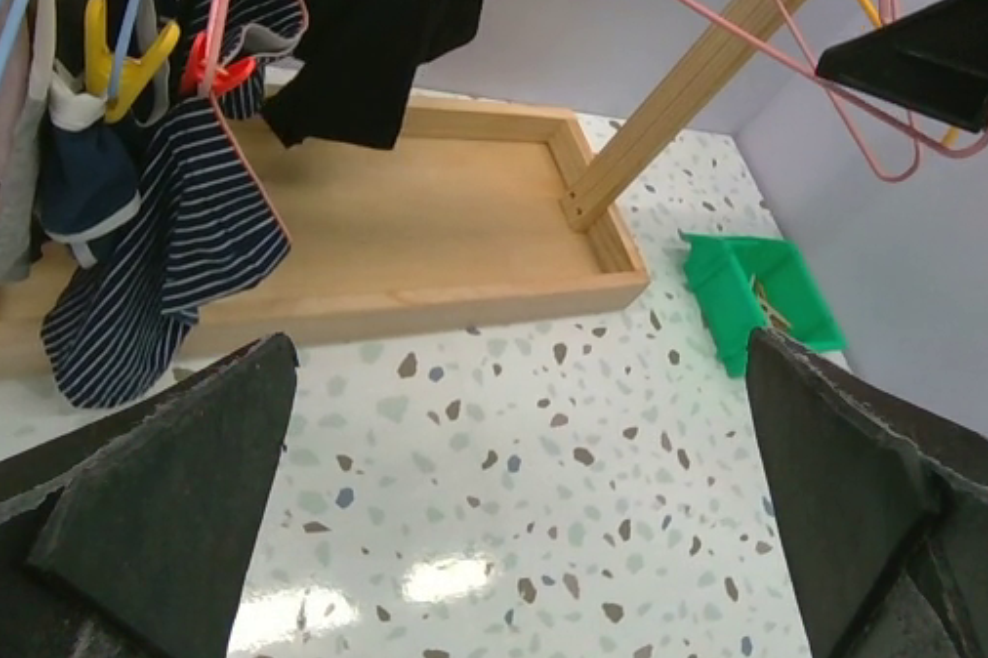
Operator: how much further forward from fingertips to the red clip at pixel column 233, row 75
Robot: 0.193 m.
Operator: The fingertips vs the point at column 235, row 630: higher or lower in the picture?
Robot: Higher.
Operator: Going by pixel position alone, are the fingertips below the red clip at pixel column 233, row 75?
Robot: Yes.
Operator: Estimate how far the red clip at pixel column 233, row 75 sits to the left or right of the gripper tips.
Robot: Left by 0.138 m.
